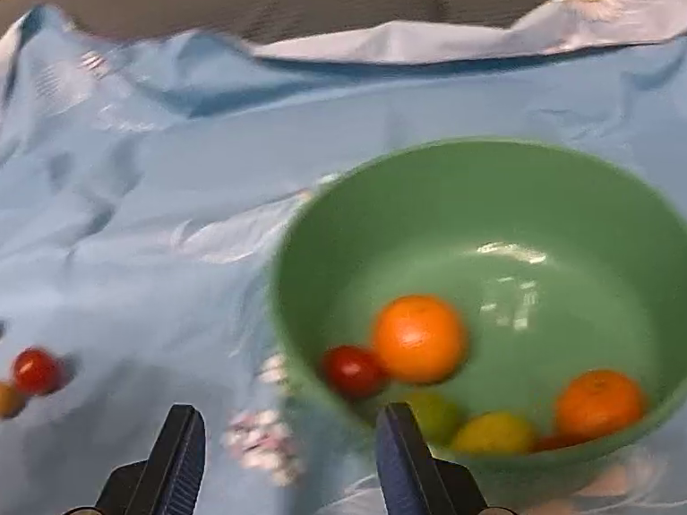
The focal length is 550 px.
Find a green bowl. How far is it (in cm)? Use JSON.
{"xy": [567, 236], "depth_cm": 29.2}
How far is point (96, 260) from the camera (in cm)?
38.8
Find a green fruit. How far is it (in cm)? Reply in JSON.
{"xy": [433, 413], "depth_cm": 23.5}
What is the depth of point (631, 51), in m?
0.449
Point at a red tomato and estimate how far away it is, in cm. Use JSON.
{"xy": [354, 371], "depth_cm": 26.9}
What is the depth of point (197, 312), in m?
0.351
